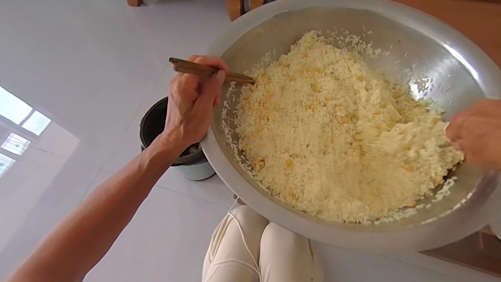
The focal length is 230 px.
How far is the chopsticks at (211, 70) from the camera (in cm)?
31.8
